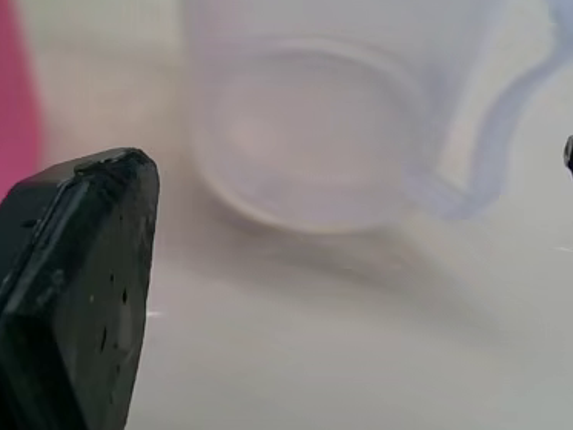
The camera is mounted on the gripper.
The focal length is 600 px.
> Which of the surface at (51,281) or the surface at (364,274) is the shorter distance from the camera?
The surface at (51,281).
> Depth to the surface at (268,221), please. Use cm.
Approx. 18.0 centimeters.
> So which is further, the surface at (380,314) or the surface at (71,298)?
The surface at (380,314).
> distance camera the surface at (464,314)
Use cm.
Approx. 16.4 centimeters.
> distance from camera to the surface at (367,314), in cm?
Approx. 16.7 centimeters.
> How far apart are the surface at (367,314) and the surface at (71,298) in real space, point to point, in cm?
Approx. 11.6 centimeters.
